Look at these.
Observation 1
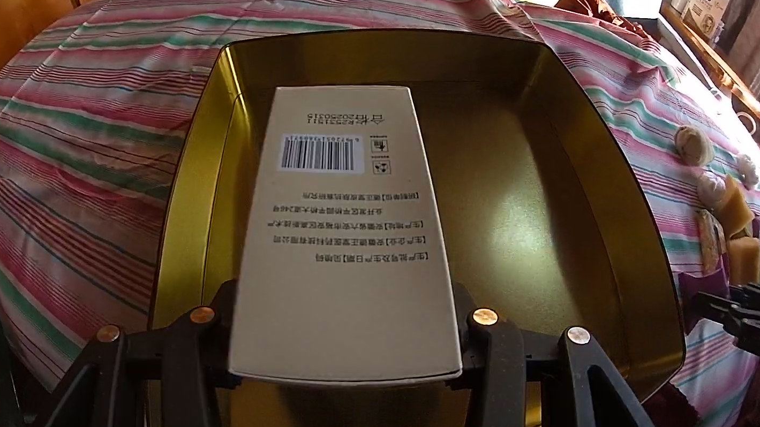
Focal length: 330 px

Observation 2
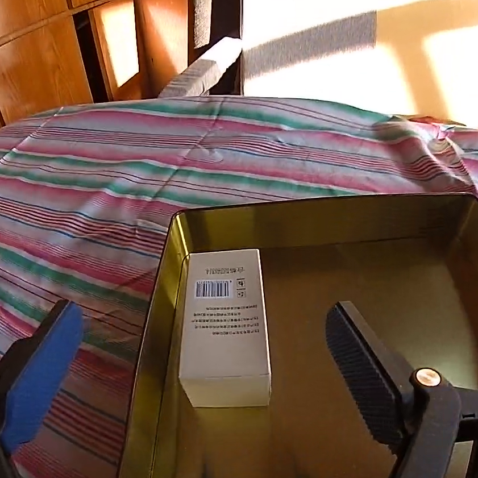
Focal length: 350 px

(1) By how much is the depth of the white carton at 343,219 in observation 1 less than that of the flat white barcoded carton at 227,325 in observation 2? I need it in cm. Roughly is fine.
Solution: 11
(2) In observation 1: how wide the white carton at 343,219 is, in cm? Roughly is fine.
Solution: 5
